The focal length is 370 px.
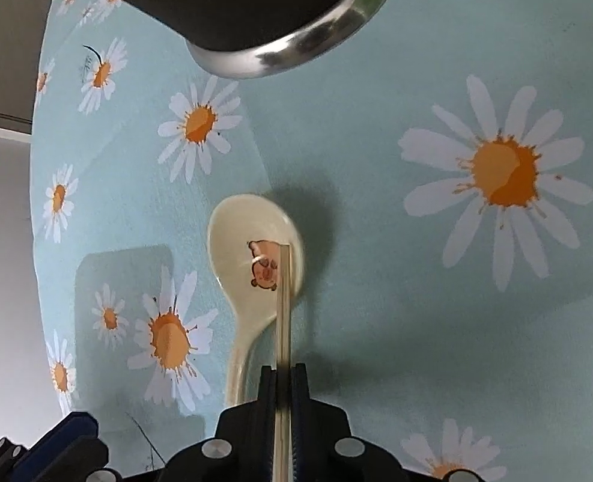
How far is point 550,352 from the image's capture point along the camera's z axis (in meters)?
0.09

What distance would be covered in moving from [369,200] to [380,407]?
7.0 cm

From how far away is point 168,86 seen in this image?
7.20 inches

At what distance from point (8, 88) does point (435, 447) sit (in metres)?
1.66

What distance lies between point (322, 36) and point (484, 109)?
7.0 cm

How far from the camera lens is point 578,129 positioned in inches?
3.55

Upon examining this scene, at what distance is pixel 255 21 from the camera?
5.03 inches

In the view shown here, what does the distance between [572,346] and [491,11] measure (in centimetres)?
12.1

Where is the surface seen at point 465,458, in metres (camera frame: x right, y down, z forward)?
(0.057, 0.069, 0.096)

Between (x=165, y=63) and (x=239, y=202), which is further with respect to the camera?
(x=165, y=63)

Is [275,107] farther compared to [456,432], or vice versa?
[275,107]

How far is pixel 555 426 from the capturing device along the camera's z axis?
83 mm

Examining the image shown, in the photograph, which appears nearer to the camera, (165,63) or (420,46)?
(420,46)

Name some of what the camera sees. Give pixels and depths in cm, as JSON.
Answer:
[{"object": "wooden chopstick", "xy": [283, 308], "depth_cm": 12.5}]

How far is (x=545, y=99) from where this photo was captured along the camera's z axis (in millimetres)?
96

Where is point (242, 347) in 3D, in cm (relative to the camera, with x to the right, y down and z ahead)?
(-2.1, 4.1, 13.6)

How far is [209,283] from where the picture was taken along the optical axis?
153 mm

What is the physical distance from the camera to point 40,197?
25.5cm
